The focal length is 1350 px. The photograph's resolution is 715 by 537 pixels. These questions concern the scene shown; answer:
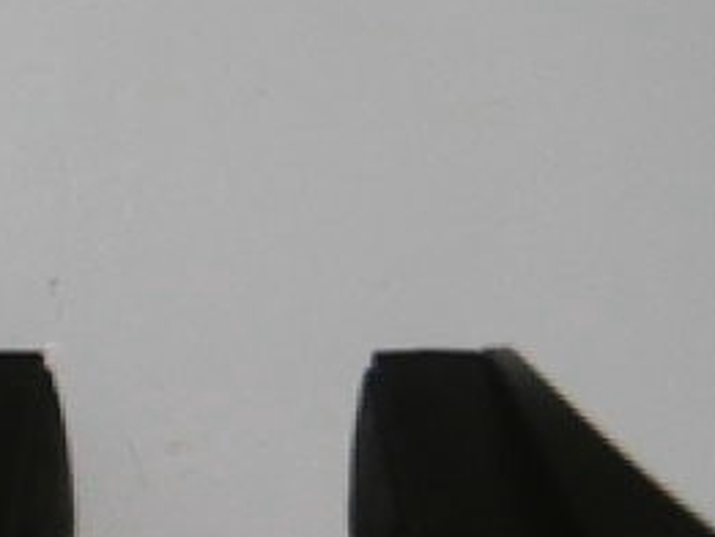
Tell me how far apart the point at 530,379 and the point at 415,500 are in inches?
0.74

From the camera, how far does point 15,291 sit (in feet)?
1.354

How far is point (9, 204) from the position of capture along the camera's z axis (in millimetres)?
424

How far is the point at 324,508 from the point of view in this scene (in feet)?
1.349

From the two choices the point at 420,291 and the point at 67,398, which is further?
the point at 420,291

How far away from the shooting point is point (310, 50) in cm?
48.1

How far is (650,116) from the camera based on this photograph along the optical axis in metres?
0.506

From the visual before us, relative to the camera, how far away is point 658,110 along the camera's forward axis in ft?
1.667

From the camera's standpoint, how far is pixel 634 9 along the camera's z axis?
0.528m

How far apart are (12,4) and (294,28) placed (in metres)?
0.102

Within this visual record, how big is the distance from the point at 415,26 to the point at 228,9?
7.0cm

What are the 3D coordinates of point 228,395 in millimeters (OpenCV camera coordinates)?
(-39, 39, 418)

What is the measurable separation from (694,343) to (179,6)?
207 millimetres

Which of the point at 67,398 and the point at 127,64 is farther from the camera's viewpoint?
the point at 127,64

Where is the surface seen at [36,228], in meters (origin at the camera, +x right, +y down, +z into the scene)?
(-0.102, -0.012, 0.424)

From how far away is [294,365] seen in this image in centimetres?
42.8

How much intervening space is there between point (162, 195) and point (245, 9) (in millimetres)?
85

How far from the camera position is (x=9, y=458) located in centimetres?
9.5

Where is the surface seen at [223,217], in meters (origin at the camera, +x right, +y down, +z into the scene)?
(-0.044, -0.016, 0.443)

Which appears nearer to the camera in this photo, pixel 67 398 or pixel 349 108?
pixel 67 398

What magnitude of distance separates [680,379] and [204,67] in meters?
0.187
